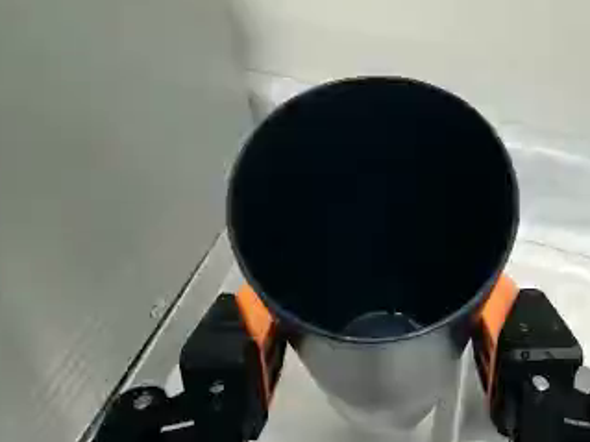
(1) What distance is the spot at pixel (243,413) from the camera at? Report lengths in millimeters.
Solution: ~128 mm
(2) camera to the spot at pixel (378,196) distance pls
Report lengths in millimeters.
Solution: ~155 mm
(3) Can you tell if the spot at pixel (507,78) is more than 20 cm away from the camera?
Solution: yes
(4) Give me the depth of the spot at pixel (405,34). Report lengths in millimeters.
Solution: ~352 mm
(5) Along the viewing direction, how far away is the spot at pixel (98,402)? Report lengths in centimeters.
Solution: ~33.5 cm
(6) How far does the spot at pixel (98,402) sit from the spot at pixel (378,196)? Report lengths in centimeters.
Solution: ~27.4 cm
